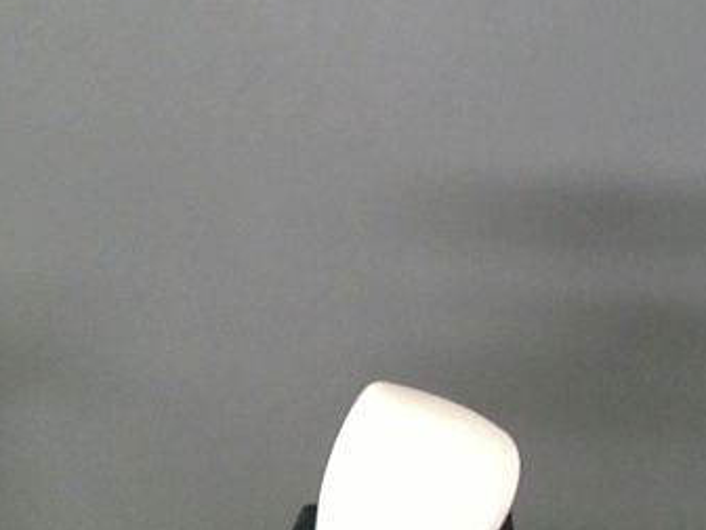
The point at [435, 388] — depth?

Around 42.0 cm

How far off is the point at [484, 228] from whoever took this picture?

Around 39.1 cm

Looking at this photo, what's the depth of the point at [9, 167]?

Around 42.0 cm

What's the depth to the point at [104, 15]?

Around 39.0 cm

How far into the scene is the point at [484, 261], counting from the camera?

Around 39.6 cm

Compute the depth of the point at [49, 385] in camera coordinates.

Around 45.4 cm

More than 70 cm between the camera and the point at [3, 400]?

No

